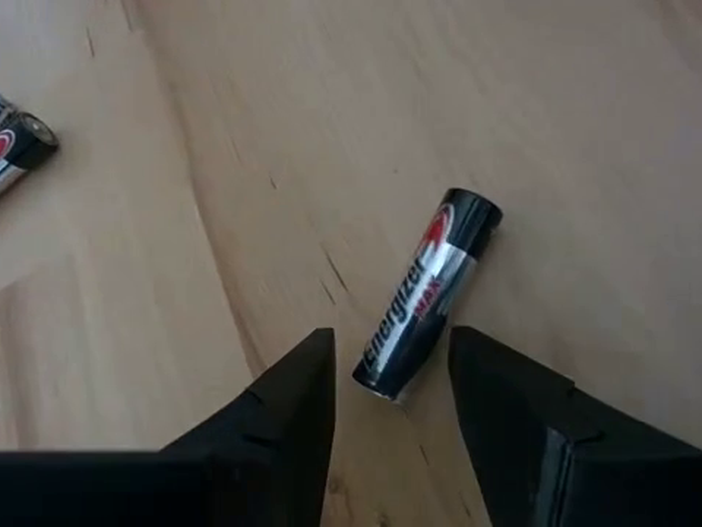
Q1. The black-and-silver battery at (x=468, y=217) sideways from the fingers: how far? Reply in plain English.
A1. 1.8 centimetres right, approximately.

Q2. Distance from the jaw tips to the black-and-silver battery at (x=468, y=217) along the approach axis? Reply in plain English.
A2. Something like 0.7 centimetres.

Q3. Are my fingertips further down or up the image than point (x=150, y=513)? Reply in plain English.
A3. In the image, the fingertips appear further up.

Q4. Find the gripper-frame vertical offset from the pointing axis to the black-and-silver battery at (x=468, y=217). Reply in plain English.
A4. Go 3.0 centimetres up.

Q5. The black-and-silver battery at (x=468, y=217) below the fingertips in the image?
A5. No.

